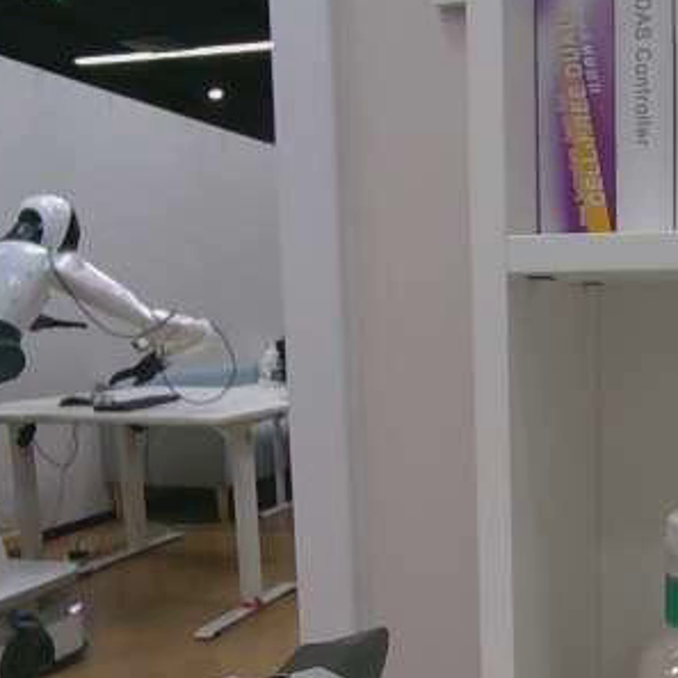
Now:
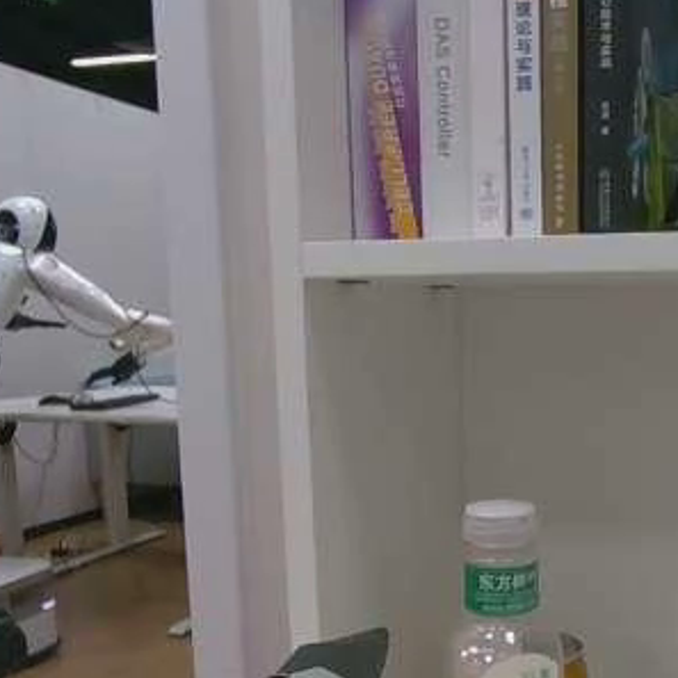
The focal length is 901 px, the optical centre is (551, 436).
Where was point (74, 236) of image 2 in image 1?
[88, 235]
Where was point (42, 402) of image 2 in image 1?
[63, 404]
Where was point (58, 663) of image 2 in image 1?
[84, 667]
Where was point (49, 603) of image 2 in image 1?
[75, 607]
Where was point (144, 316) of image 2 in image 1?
[171, 316]
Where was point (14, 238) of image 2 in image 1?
[38, 237]
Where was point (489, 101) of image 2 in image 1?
out of view
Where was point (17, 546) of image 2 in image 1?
[36, 549]
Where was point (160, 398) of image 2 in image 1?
[184, 399]
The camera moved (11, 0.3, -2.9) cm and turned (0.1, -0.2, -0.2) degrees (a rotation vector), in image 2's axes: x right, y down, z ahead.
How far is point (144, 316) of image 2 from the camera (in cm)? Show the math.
In image 1: (171, 316)
Lens distortion: small
With the camera's turn undone = (171, 316) rotated by (-0.1, 0.2, 0.2) degrees = (175, 316)
Shift in x = 175 - 144 = 31 px
Pixels from centre = 175 - 551 = -376 px
Depth = (focal length × move right - pixels from centre × move ahead) / shift = (901 × 11 - (-376) × (-2.9)) / 31 = (9911 - 1090.4) / 31 = 8820.6 / 31 = 284.5 cm
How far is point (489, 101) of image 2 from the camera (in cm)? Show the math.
In image 1: out of view, so can't triangulate
Depth ≈ 48.5 cm
